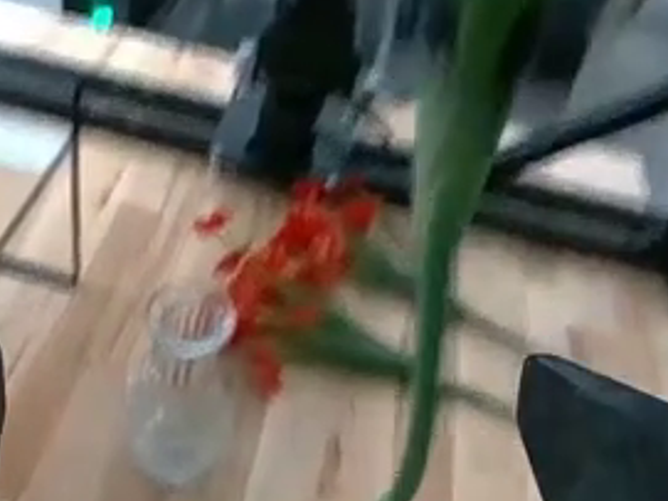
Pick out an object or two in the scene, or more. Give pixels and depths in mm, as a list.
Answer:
- hanging stem [457, 173]: 82 mm

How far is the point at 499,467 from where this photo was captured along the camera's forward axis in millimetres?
572

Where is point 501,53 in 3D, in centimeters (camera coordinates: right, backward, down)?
(1.4, -7.2, -1.7)

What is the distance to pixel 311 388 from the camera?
582 millimetres

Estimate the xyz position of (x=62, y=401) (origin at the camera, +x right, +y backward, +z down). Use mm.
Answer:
(-184, -522, 103)

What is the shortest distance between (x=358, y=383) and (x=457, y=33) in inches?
21.13

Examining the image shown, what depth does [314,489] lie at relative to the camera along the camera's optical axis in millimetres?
523

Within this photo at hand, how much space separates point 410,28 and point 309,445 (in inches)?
19.60

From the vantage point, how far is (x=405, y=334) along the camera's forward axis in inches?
25.17

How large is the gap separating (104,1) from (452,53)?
2305mm

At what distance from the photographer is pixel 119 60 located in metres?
0.82

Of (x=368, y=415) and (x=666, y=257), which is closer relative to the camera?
(x=368, y=415)

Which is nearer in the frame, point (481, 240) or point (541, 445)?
point (541, 445)

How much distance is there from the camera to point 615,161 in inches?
34.53

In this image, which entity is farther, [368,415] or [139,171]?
[139,171]

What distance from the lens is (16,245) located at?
2.005 ft

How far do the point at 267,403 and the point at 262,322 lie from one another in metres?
0.06

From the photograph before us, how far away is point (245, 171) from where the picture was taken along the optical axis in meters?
0.74
